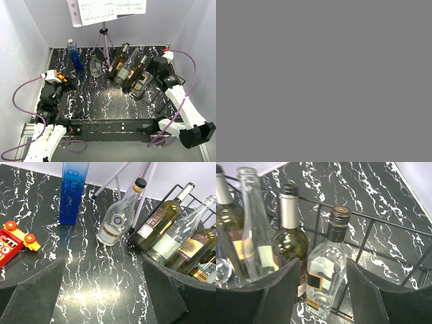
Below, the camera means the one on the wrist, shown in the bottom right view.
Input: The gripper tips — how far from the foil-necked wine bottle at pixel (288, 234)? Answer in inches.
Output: 4.4 inches
